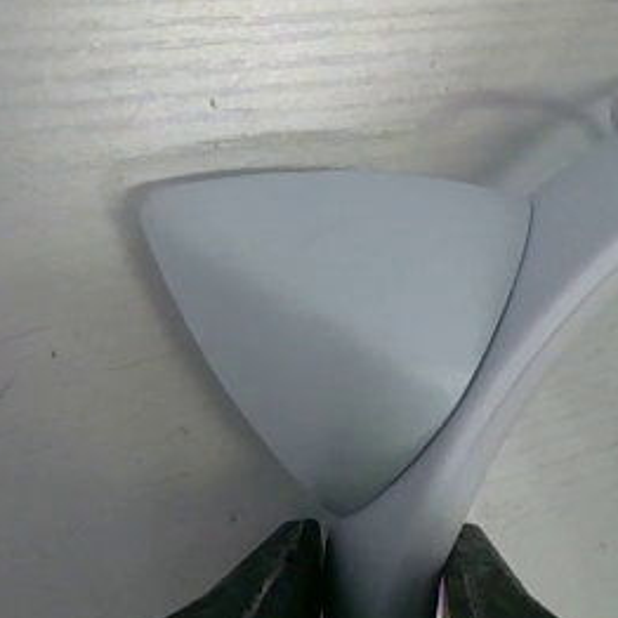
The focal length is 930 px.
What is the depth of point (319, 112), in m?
0.128
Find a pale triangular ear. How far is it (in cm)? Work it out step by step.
Pixel: (343, 296)
Edge pixels: (336, 171), (336, 513)
Apparent span = 513 - 171 = 342 px
Physical span ≈ 4.9 cm
Distance = focal length · physical span / apparent span = 930 · 4.9 / 342 = 13.3 cm
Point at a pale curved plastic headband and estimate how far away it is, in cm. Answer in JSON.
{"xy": [244, 244], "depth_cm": 12.3}
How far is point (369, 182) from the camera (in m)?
0.129
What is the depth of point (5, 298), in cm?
11.9
